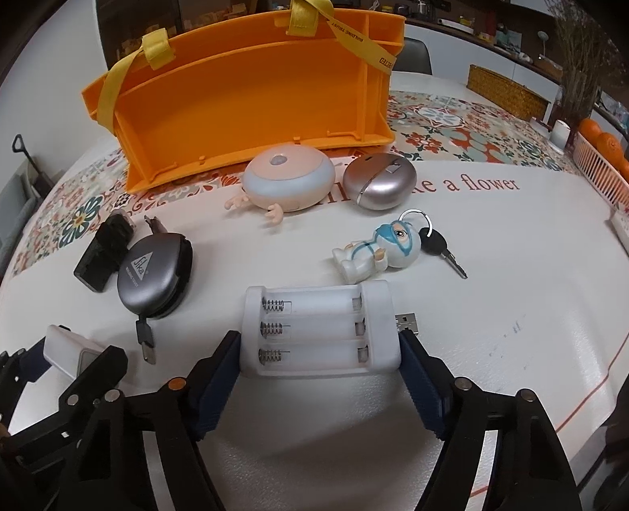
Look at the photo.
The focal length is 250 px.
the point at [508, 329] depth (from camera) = 0.114 m
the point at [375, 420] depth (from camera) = 0.095 m
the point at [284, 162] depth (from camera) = 0.168 m
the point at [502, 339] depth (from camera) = 0.111 m
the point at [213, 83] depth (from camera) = 0.156 m
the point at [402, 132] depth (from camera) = 0.267 m
